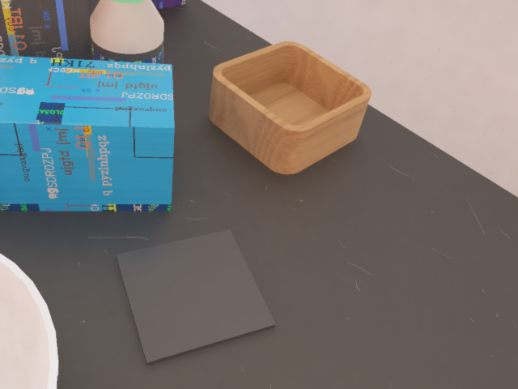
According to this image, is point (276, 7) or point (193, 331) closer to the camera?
point (193, 331)

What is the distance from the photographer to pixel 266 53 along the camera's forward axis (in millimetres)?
439

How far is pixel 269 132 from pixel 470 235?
0.162 meters

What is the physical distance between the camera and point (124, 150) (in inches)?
12.28

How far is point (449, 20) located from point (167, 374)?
21.74 inches

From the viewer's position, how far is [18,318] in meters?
0.246

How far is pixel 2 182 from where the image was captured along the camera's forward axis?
0.317 metres

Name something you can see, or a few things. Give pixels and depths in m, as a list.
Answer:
- tray (293,100): 0.463 m

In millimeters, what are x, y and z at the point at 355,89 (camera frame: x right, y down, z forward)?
(78, -84, 428)

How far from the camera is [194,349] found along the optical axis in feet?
0.932

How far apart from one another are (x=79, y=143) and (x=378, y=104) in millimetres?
553

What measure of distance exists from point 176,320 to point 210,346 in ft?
0.077

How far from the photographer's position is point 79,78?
32.5cm

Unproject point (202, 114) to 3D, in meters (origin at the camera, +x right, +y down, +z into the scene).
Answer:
(-0.046, -0.065, 0.434)

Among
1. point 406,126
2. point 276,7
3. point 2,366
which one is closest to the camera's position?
point 2,366

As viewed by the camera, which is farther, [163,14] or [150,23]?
[163,14]

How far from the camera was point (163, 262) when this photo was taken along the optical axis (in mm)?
320

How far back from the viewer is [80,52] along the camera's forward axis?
0.378 meters
